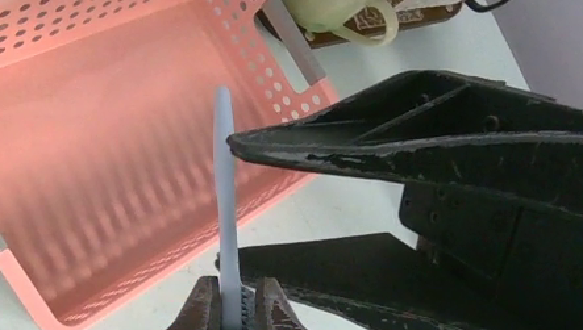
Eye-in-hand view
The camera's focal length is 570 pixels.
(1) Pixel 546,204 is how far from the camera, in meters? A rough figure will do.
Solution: approx. 0.15m
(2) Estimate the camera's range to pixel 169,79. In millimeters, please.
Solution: approx. 500mm
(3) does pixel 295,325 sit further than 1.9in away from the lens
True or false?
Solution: true
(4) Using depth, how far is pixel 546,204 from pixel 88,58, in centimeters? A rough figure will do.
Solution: approx. 41cm
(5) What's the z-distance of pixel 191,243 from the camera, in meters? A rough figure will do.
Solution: approx. 0.42m
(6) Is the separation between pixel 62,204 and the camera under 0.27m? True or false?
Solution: false
